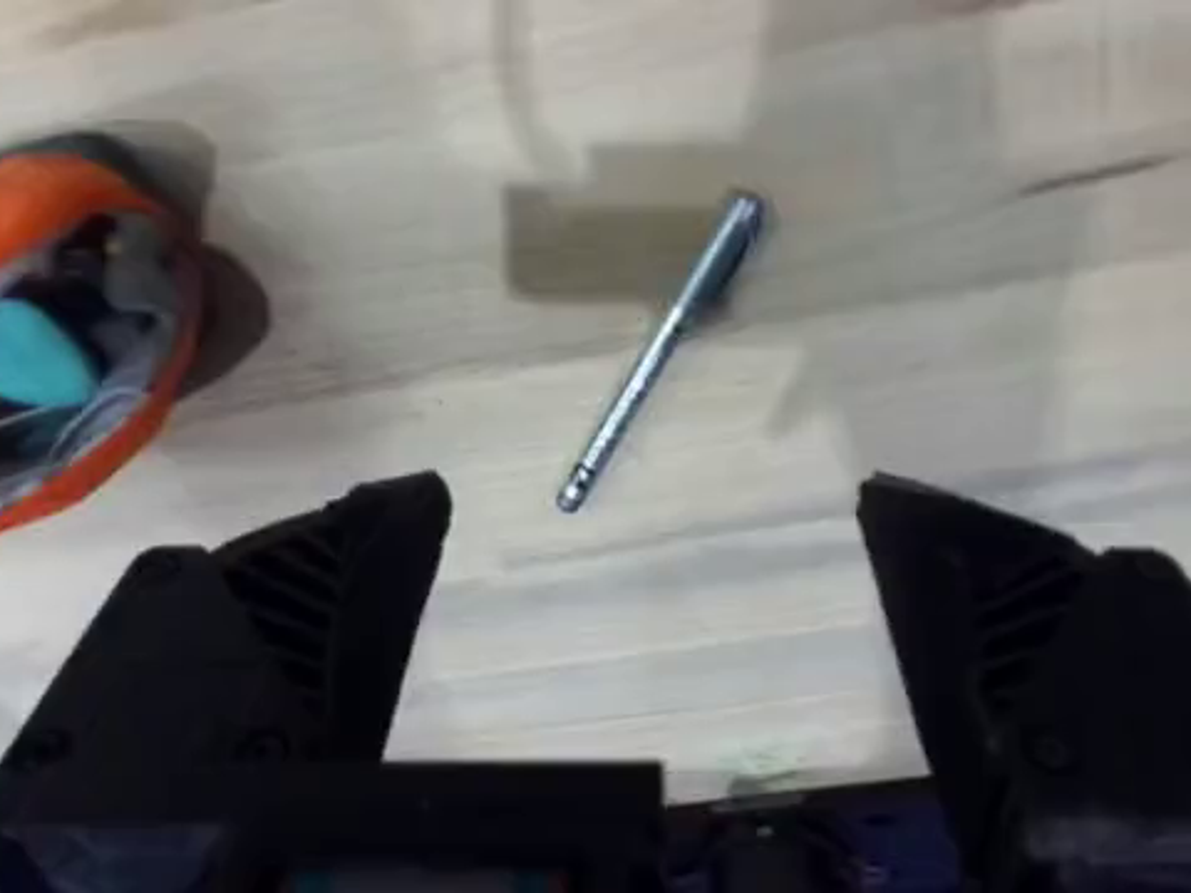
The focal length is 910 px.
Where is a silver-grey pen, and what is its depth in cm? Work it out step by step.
Position in the image: (658, 353)
Opposite edges: (570, 512), (757, 197)
Span in pixels = sqrt((757 - 570)**2 + (512 - 197)**2) = 366 px
Actual span ~ 14.1 cm
Depth = focal length * actual span / span in pixels = 910 * 14.1 / 366 = 35.1 cm
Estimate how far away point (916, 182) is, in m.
0.303
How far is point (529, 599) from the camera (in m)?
0.391
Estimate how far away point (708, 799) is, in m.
0.445
